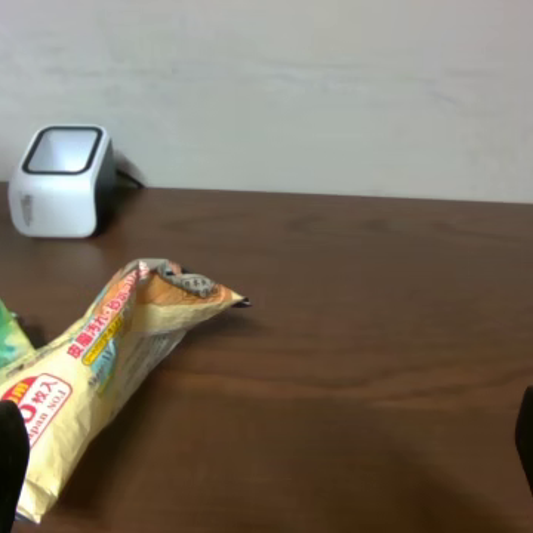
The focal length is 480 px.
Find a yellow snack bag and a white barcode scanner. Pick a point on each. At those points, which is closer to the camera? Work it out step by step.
Yellow snack bag: at (70, 387), depth ≈ 23.3 cm
White barcode scanner: at (64, 176), depth ≈ 47.4 cm
Depths: 23.3 < 47.4
Answer: yellow snack bag
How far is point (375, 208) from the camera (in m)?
0.576
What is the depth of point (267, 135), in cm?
57.7
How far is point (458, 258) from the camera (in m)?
0.479
